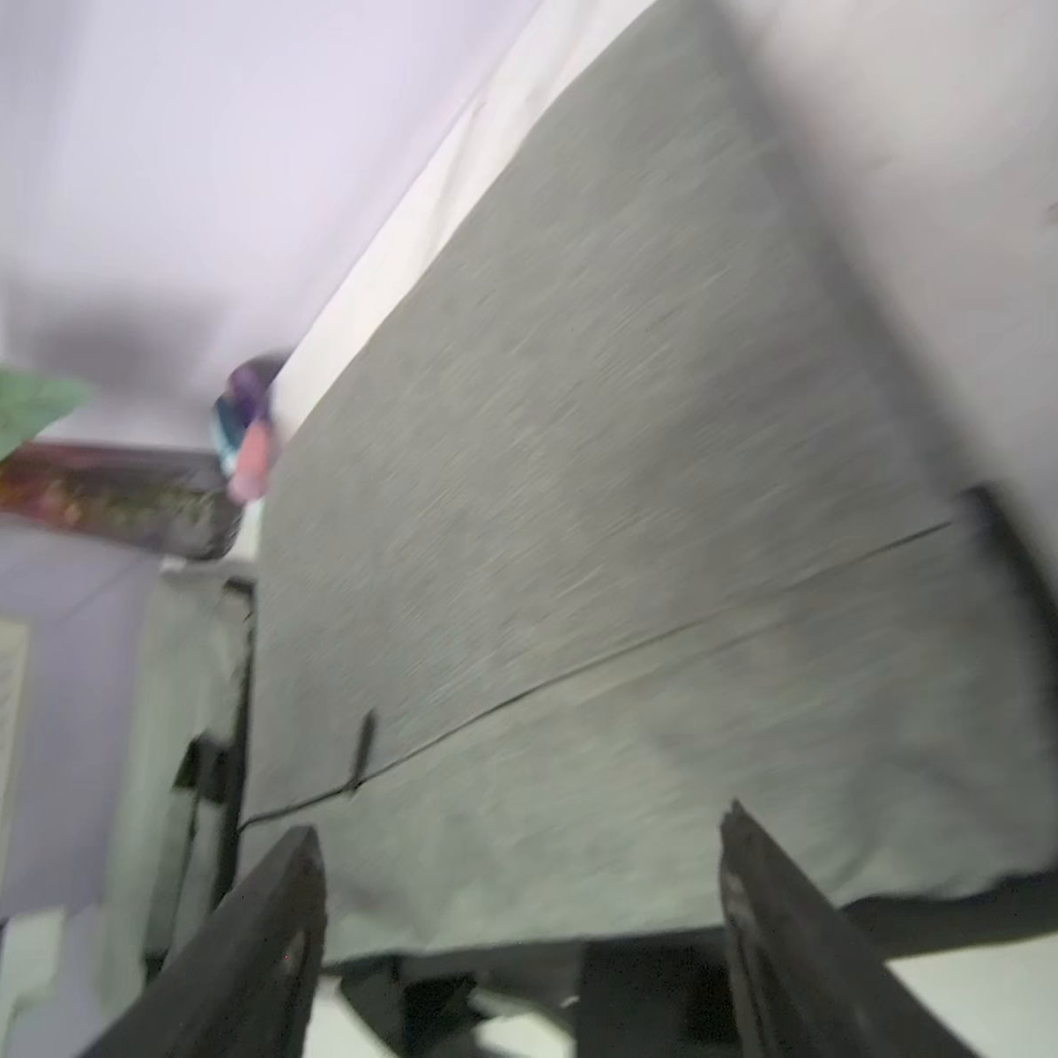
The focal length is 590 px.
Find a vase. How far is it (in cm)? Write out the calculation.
Location: (145, 497)
Edges: (82, 535), (95, 444)
Span in the image = √((95 - 82)² + (535 - 444)²) = 92 px
Actual span ≈ 7.8 cm
Depth = focal length · actual span / span in the image = 590 · 7.8 / 92 = 50.0 cm
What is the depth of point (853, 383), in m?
0.147
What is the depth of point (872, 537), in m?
0.139
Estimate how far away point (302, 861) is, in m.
0.087
